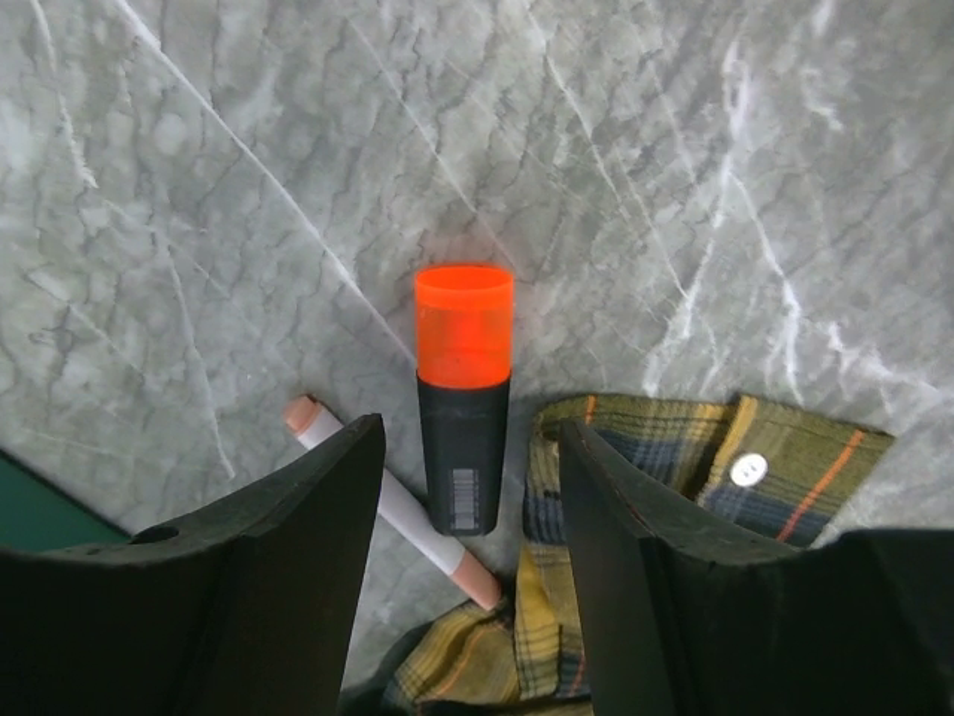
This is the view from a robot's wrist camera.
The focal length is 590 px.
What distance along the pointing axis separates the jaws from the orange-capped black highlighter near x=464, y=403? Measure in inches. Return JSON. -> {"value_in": 0.6}
